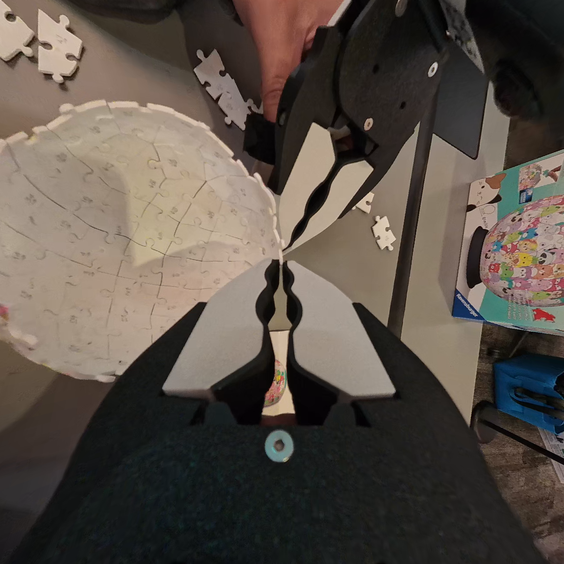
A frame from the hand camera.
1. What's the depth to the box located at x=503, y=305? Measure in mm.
269
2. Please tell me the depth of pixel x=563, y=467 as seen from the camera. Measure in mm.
1294
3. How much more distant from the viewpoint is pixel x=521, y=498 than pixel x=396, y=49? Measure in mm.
1452
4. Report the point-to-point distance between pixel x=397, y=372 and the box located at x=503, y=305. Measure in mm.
297
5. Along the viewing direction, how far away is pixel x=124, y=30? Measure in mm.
178
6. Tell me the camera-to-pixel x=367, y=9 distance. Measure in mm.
95
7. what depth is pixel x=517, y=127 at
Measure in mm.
1567
